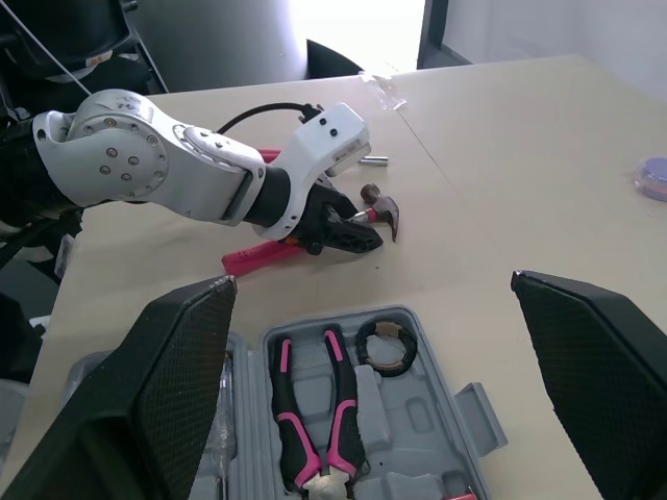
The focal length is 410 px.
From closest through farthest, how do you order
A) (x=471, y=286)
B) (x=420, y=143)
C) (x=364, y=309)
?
(x=364, y=309) → (x=471, y=286) → (x=420, y=143)

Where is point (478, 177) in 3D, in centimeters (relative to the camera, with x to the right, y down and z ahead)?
(16.2, -8.2, 45.6)

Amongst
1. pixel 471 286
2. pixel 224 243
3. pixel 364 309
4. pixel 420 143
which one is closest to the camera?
pixel 364 309

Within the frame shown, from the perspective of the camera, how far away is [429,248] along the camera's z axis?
37.6 cm

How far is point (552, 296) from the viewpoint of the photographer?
0.272 ft

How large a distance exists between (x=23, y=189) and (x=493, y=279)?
0.34m

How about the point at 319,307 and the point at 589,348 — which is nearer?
the point at 589,348

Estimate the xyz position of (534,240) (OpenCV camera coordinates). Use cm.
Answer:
(18.9, -1.0, 38.3)

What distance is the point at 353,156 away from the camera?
1.039 ft

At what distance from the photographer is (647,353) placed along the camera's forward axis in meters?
0.06

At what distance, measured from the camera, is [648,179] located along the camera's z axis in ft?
1.40

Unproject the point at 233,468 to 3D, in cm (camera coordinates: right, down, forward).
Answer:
(-5.8, 12.5, 23.0)

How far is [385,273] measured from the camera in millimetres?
353

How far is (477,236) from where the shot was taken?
38.7cm

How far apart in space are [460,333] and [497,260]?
3.70 inches

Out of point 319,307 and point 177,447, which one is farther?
point 319,307

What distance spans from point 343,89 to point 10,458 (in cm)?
56.9

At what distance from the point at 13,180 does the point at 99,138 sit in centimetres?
5.7

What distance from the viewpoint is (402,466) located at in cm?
23.3

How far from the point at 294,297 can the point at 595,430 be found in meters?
0.28

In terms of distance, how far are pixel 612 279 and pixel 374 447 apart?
257 mm

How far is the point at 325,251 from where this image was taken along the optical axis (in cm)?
37.7

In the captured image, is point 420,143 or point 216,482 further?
point 420,143
